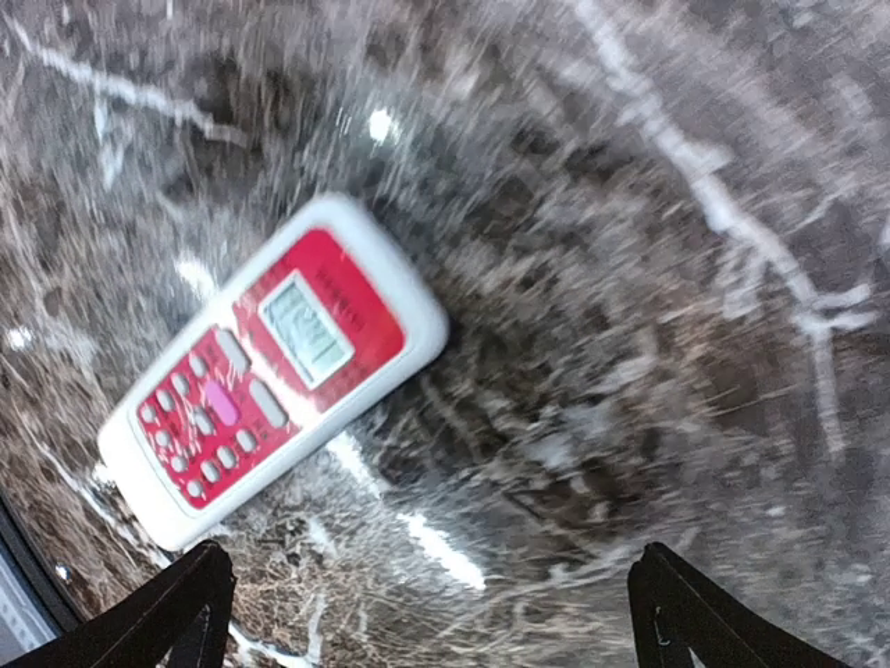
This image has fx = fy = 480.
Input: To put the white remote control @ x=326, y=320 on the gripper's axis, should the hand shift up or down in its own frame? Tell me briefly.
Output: Go up.
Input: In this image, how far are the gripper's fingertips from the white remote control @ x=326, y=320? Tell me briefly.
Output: 7cm in a straight line.
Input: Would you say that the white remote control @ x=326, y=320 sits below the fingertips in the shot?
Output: No.
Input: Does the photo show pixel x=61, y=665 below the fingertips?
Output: Yes.
